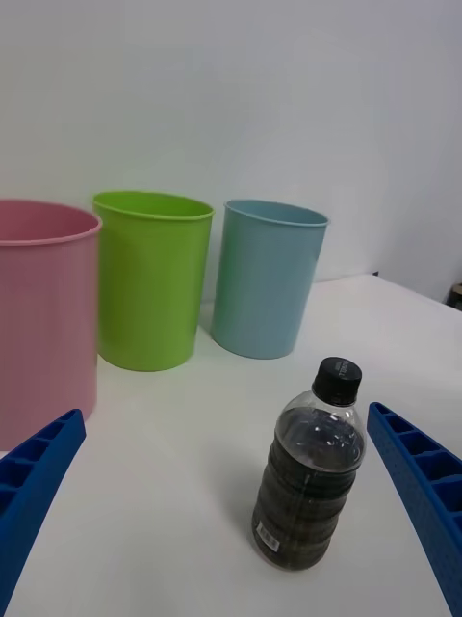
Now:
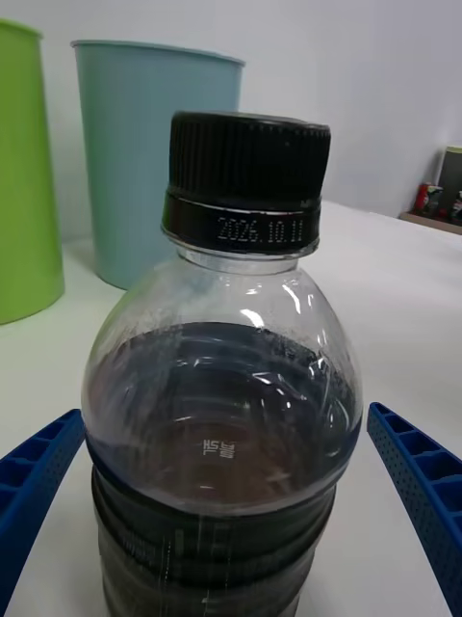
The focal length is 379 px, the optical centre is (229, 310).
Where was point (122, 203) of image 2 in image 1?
[241, 300]
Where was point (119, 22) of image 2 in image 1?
[246, 172]
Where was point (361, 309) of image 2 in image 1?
[392, 386]
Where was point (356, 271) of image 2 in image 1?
[395, 353]
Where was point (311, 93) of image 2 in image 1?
[376, 199]
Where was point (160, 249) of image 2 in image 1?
[259, 330]
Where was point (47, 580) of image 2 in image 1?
[219, 506]
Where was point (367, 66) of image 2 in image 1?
[426, 175]
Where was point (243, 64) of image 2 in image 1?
[328, 223]
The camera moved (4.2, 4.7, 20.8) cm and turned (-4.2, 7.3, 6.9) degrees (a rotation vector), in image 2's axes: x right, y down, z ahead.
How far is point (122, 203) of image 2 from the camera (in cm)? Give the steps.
Same point in image 1: (241, 300)
Lens distortion: small
Without the rotation = (241, 300) rotated by (4.2, -7.3, -6.9) degrees = (190, 274)
Disparity in y = 274 − 203 = 71 px
Pixels from centre = 274 − 310 = -36 px
Depth = (focal length × move down − pixels from centre × move ahead) / disparity = (379 × 4.7 − (-36) × 20.8) / 71 = (1781.3 − (-748.8)) / 71 = 2530.1 / 71 = 35.6 cm
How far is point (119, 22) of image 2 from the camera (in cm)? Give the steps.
Same point in image 1: (246, 172)
Lens distortion: small
Without the rotation = (246, 172) rotated by (4.2, -7.3, -6.9) degrees = (178, 141)
Disparity in y = 141 − 22 = 119 px
Pixels from centre = 141 − 310 = -169 px
Depth = (focal length × move down − pixels from centre × move ahead) / disparity = (379 × 4.7 − (-169) × 20.8) / 119 = (1781.3 − (-3515.2)) / 119 = 5296.5 / 119 = 44.5 cm
